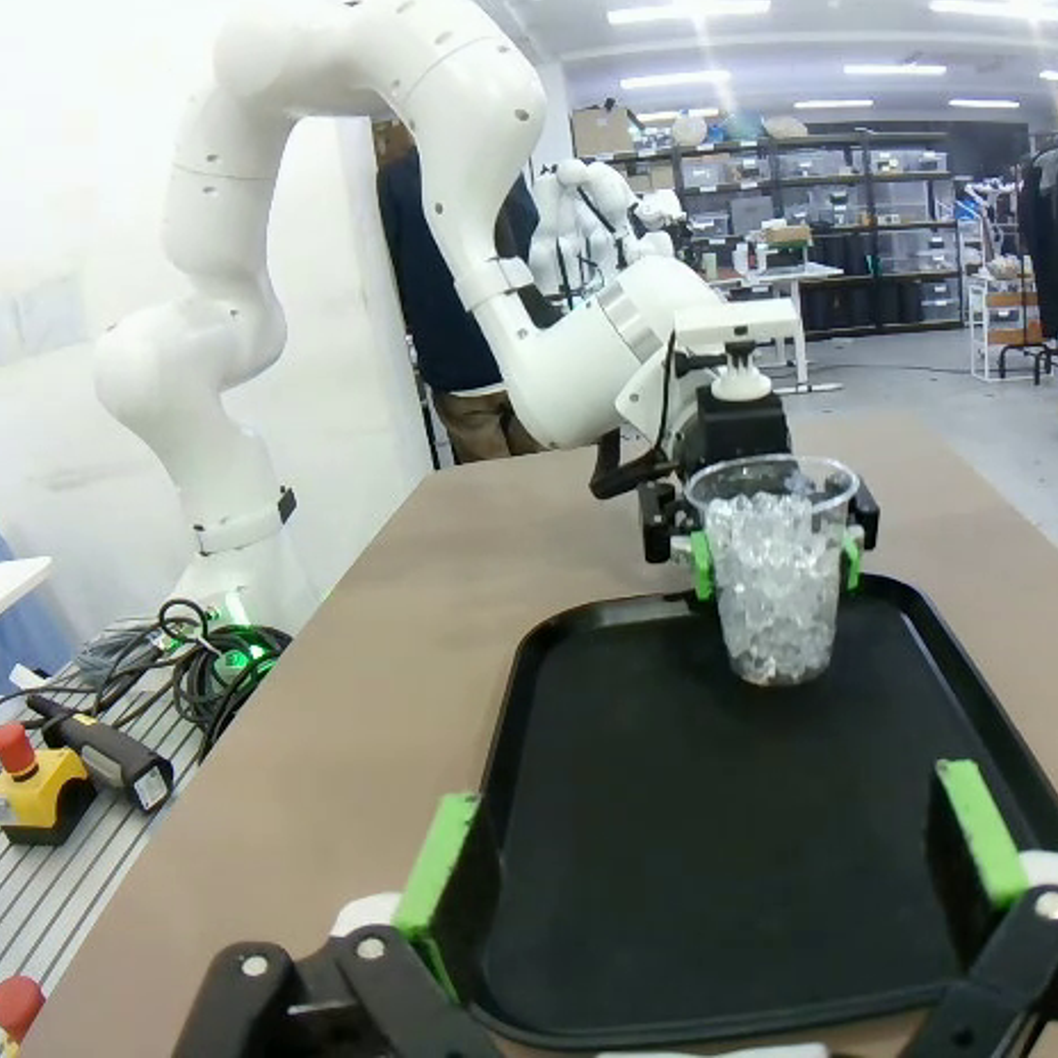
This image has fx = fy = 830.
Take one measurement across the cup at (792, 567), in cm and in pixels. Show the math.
Actual size: about 12.2 cm
Endpoints: (763, 456), (820, 672)
Size in the image = sqrt((820 - 763)^2 + (672 - 456)^2) = 223 px
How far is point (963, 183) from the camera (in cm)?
538.2
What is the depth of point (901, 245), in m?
5.533
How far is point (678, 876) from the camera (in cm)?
32.4
